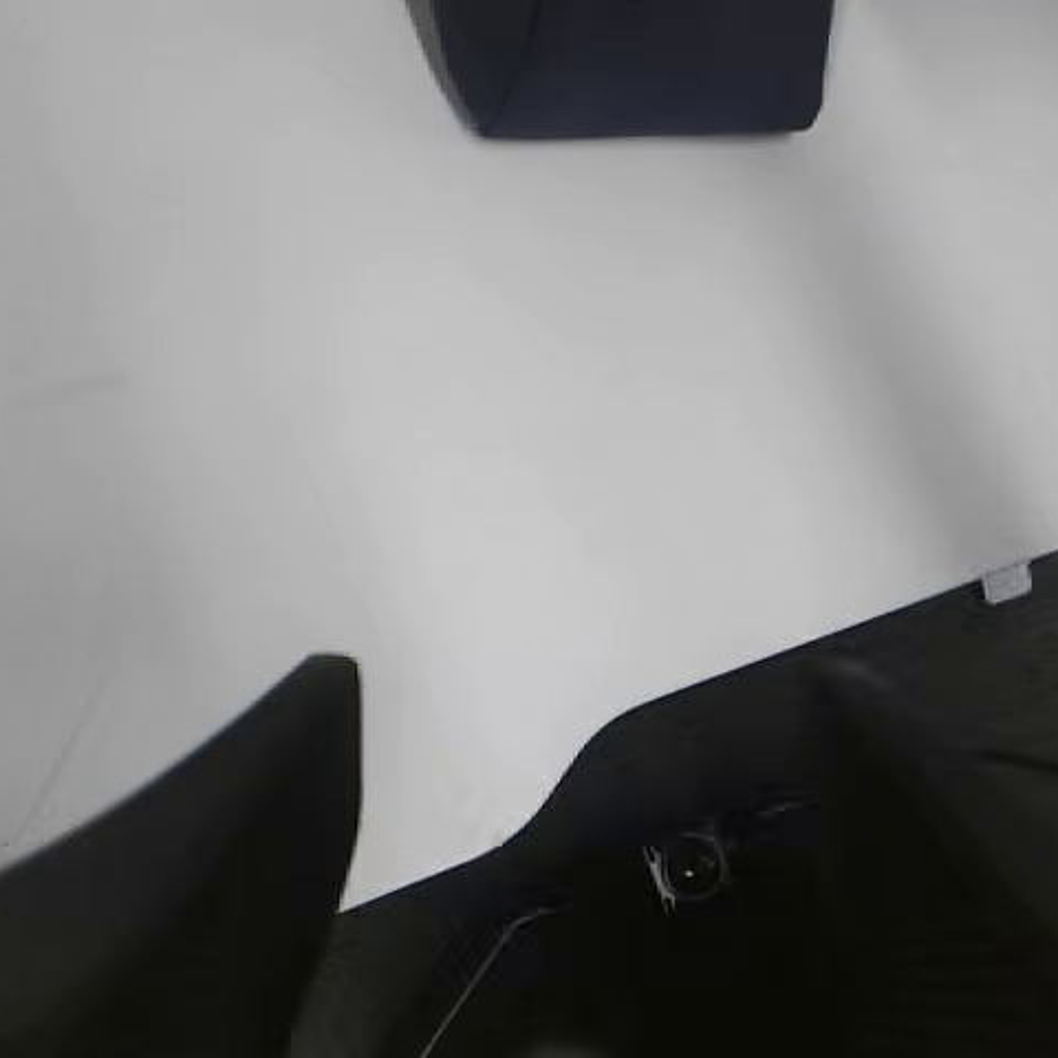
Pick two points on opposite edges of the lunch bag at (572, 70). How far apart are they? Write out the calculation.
Actual size ≈ 14.2 cm
Edge pixels: (433, 70), (825, 70)
Size in pixels = 825 - 433 = 392 px
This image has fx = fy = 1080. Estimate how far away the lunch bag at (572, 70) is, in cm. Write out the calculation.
Distance from the camera = focal length · actual size / size in pixels = 1080 · 14.2 / 392 = 39.1 cm
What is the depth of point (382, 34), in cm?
40.3
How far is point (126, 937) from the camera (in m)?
0.064
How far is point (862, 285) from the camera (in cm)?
40.7
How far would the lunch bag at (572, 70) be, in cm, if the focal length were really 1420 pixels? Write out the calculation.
Distance from the camera = focal length · actual size / size in pixels = 1420 · 14.2 / 392 = 51.4 cm
